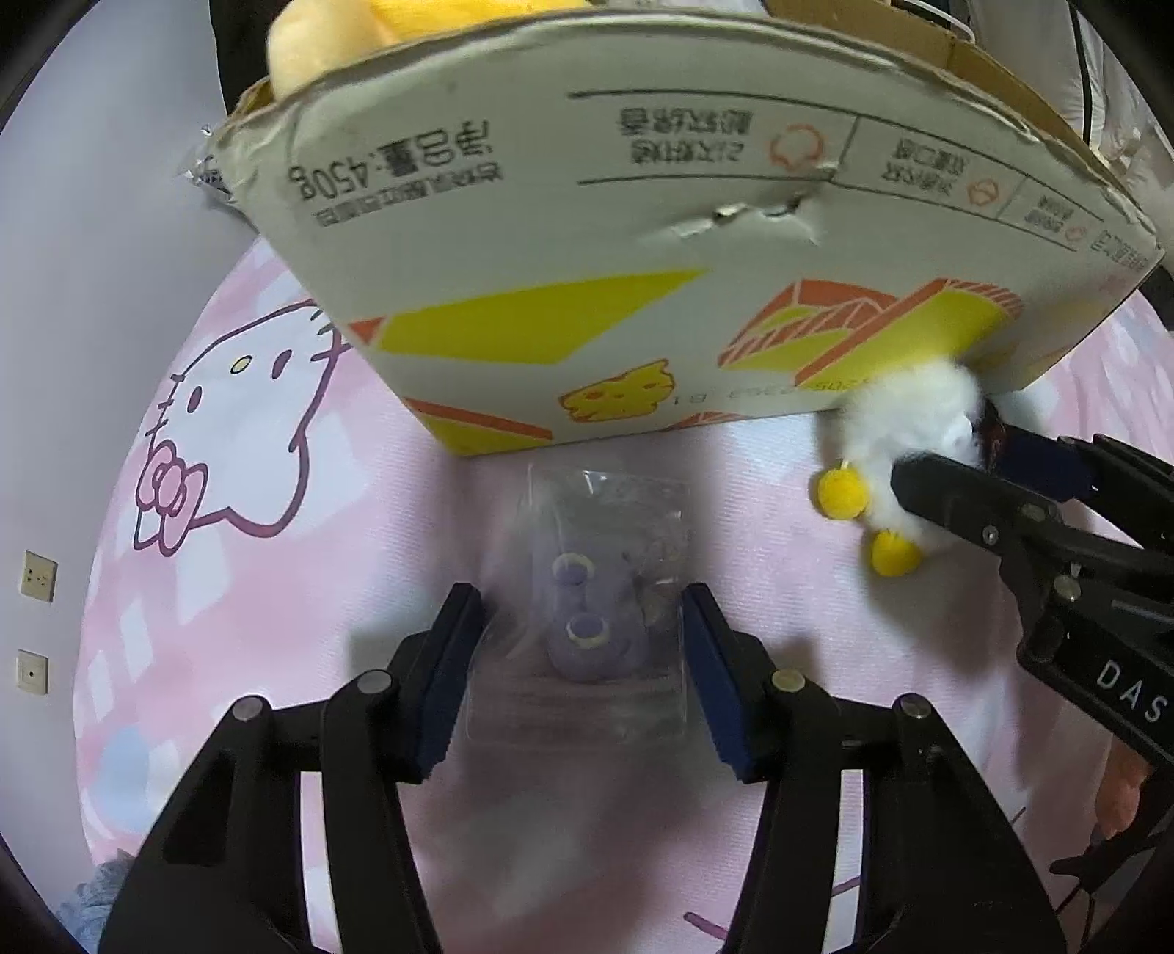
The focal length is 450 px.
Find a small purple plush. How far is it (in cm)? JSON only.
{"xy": [596, 637], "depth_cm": 10.7}
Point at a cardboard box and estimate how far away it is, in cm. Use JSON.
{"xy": [593, 223], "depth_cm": 5.4}
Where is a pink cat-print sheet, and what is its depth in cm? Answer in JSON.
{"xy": [287, 528], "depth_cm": 13.1}
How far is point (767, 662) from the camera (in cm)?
8.3
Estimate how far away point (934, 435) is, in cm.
9.0
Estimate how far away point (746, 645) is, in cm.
8.8
